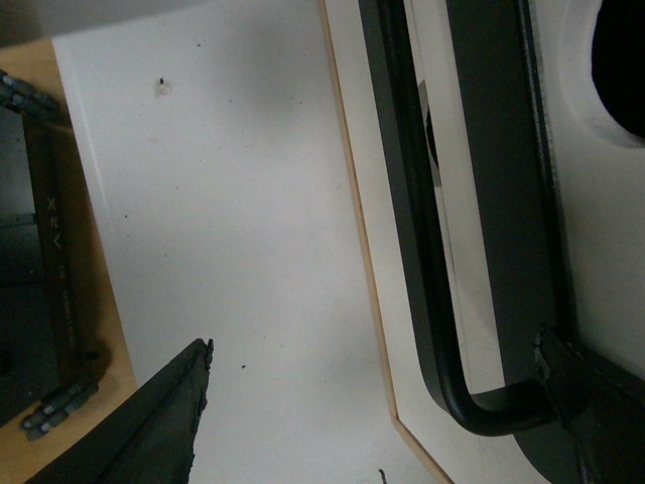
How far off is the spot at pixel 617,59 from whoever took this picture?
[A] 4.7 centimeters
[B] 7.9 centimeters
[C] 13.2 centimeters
B
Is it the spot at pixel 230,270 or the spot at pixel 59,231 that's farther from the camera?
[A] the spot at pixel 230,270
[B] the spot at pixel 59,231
B
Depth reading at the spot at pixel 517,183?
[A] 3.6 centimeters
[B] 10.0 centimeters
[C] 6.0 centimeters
B
